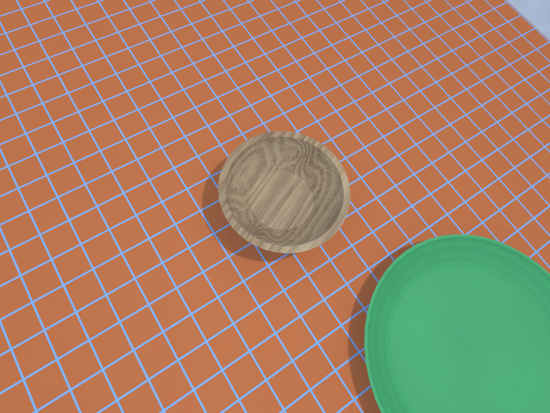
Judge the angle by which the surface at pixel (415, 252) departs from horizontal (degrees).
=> 35
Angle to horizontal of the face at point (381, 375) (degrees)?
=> 28
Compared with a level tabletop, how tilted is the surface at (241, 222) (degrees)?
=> 53
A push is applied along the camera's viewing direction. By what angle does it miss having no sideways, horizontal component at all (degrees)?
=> 22
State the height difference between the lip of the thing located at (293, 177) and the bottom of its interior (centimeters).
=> 2.0
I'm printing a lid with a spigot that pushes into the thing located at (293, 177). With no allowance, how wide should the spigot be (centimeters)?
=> 8.2
